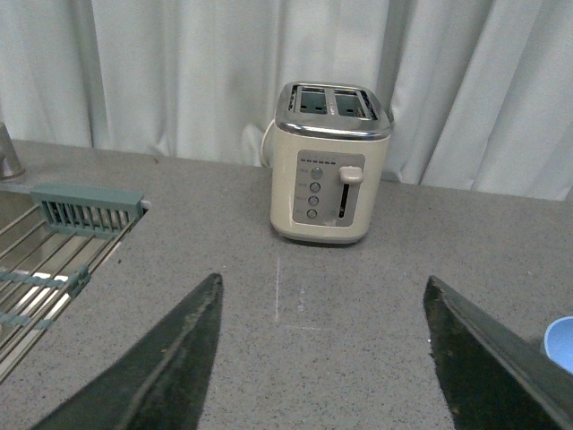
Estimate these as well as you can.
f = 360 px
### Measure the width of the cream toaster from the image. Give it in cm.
14 cm

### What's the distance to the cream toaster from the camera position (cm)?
43 cm

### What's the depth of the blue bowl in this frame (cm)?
36 cm

